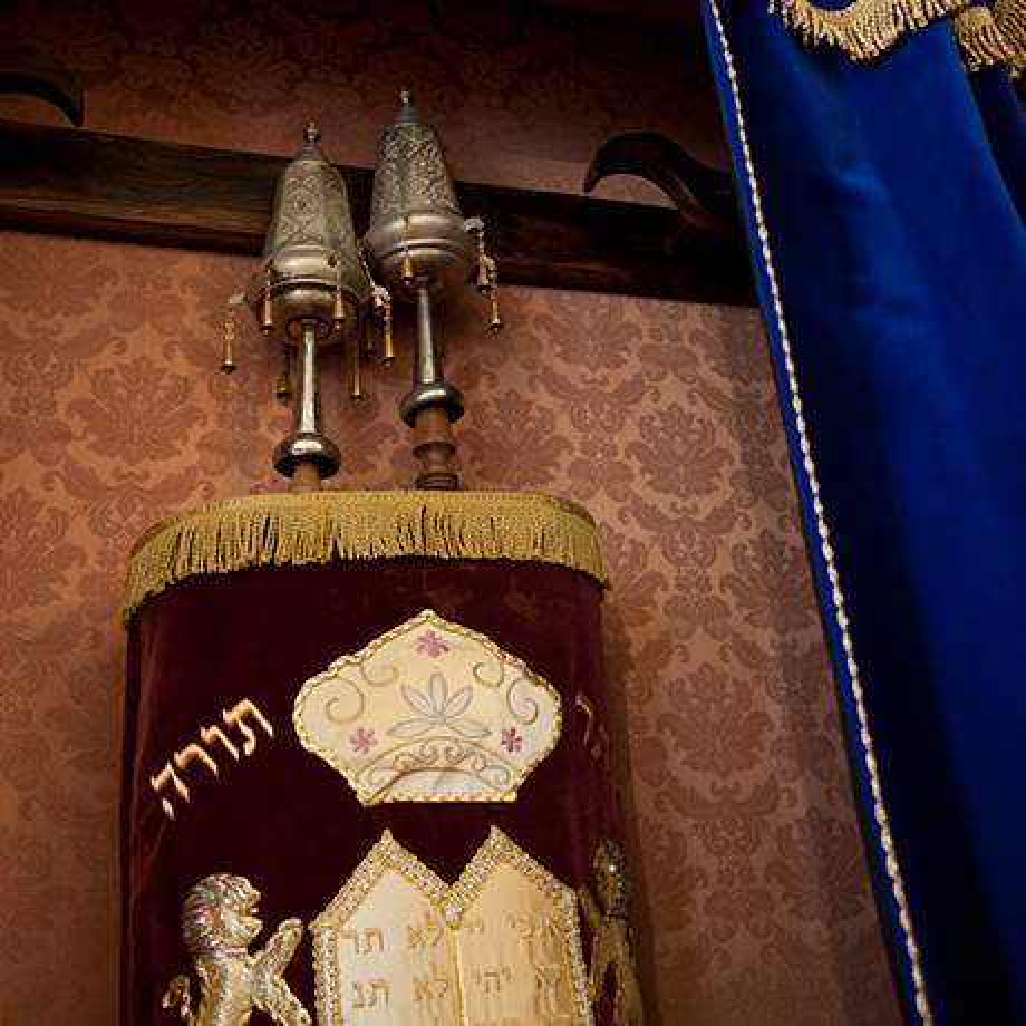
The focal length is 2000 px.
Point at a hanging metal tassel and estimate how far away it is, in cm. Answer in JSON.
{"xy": [228, 342], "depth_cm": 153.8}
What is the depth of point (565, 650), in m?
1.31
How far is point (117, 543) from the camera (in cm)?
149.8
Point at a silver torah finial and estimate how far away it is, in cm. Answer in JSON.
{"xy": [427, 273], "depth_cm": 153.7}
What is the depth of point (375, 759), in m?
1.24
